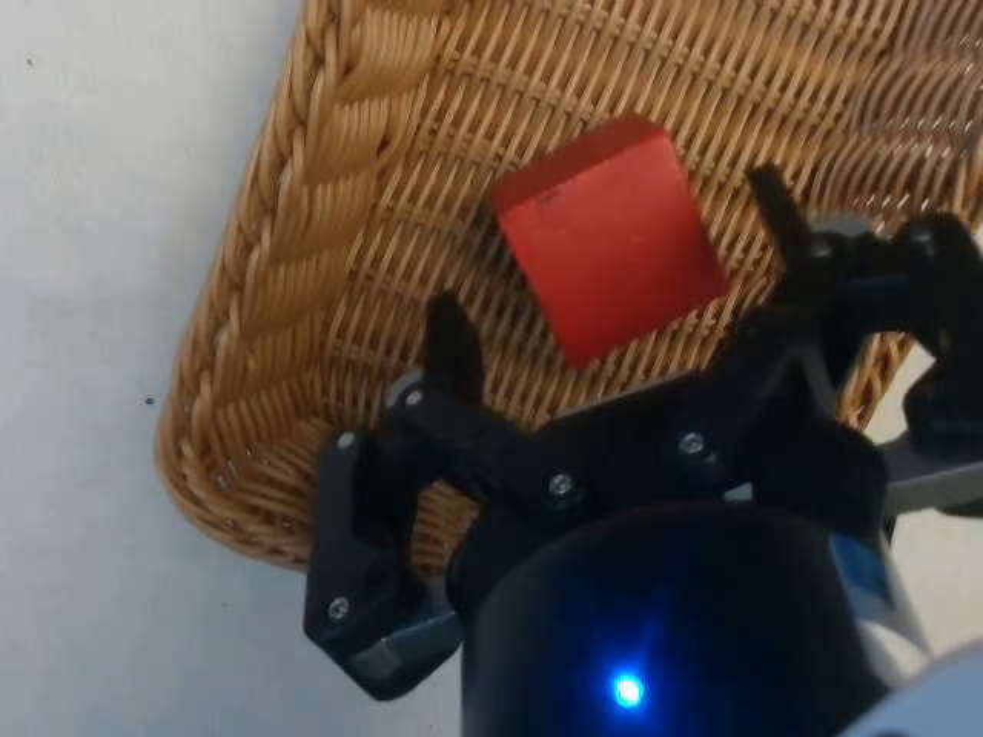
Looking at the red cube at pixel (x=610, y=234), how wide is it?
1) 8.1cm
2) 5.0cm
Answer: 2
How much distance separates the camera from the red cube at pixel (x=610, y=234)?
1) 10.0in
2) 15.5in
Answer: 1
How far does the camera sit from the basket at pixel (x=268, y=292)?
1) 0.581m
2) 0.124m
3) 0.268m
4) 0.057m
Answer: 3
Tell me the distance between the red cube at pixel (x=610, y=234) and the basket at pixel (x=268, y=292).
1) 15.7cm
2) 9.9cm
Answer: 2
